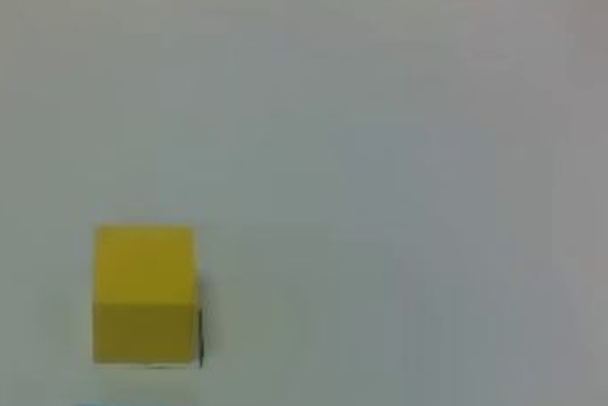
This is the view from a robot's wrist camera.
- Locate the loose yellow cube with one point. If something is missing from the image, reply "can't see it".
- [146, 294]
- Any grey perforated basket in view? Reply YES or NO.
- NO
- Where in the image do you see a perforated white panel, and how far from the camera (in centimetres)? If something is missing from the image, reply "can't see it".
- can't see it
